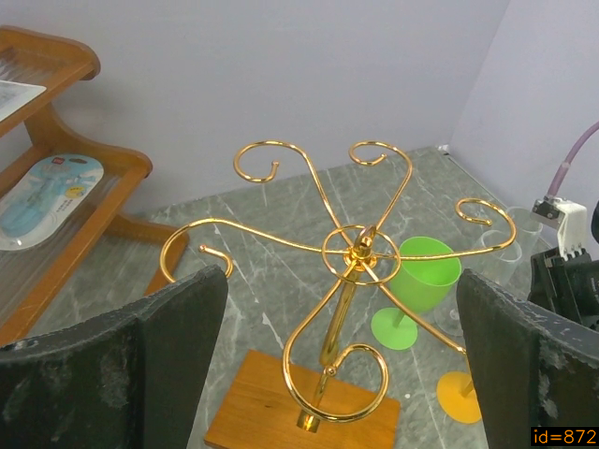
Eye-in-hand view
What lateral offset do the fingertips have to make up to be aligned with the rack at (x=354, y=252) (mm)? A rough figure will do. 4 right
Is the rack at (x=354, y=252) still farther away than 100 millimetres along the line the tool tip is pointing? No
